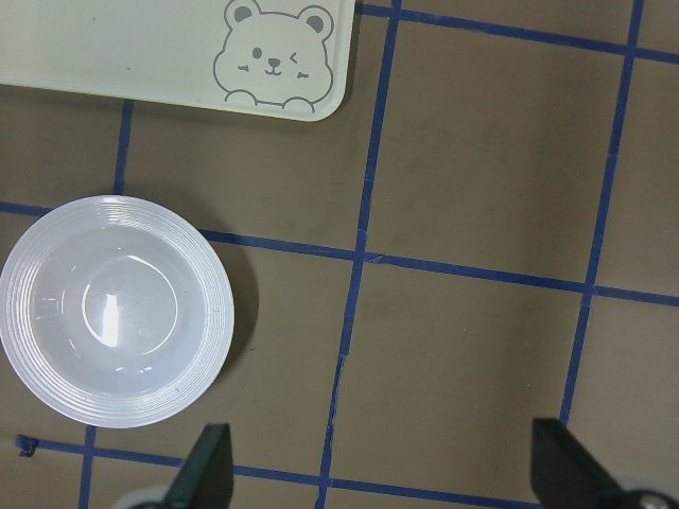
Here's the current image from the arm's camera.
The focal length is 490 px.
**Question:** Lateral offset direction of the plate at (114,311) relative to the TCP: left or right?
**Answer:** Left.

**Question:** Quick one: depth of the plate at (114,311)?
**Answer:** 0.491 m.

